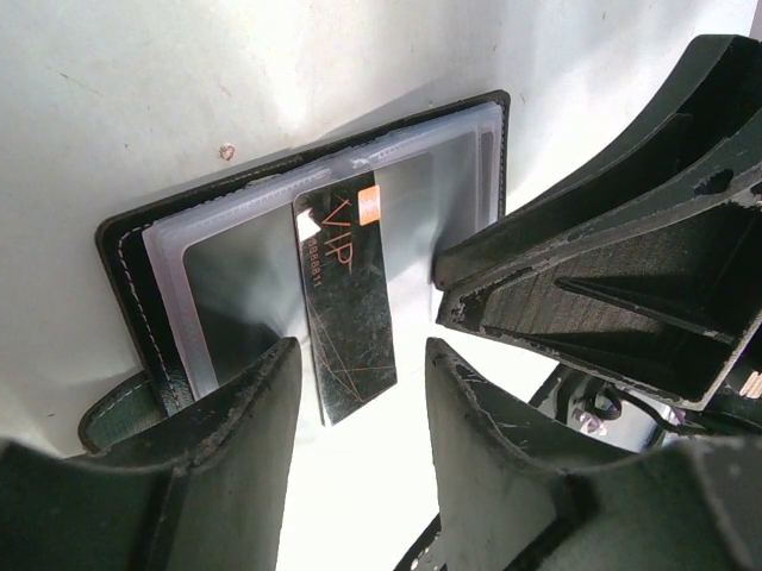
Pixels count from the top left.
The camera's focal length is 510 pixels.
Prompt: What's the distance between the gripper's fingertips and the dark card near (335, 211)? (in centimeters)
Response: 4.1 cm

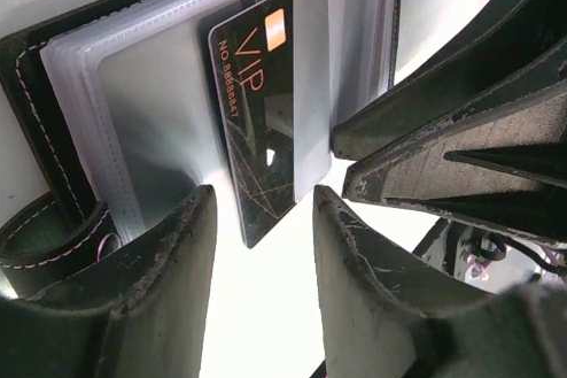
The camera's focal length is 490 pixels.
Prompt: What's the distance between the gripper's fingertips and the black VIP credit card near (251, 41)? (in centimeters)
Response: 4.6 cm

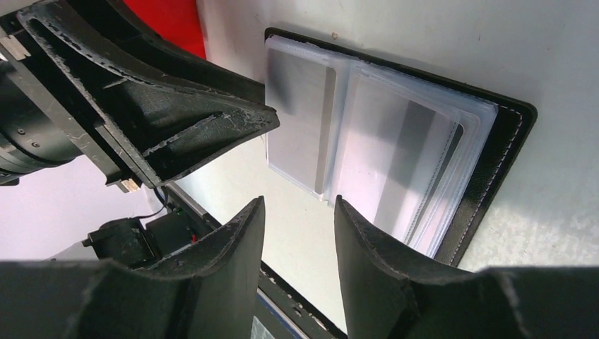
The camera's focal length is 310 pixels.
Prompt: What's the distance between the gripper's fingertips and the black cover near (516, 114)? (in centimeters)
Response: 9.6 cm

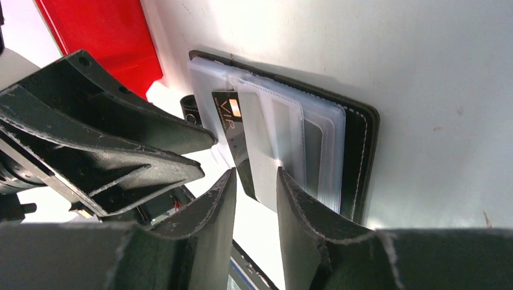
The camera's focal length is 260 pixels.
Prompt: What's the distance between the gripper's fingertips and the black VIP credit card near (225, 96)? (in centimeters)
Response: 5.4 cm

